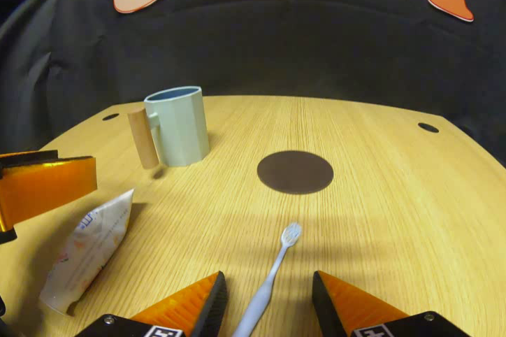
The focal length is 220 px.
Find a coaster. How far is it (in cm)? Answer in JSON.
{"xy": [295, 171], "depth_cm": 25.0}
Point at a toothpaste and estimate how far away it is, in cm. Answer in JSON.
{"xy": [86, 251], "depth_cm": 12.3}
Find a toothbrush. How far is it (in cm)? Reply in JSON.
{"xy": [257, 304], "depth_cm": 12.4}
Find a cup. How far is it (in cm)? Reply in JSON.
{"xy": [179, 126], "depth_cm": 23.2}
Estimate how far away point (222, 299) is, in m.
0.119
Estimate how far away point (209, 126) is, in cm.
36.5
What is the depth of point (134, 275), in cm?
14.1
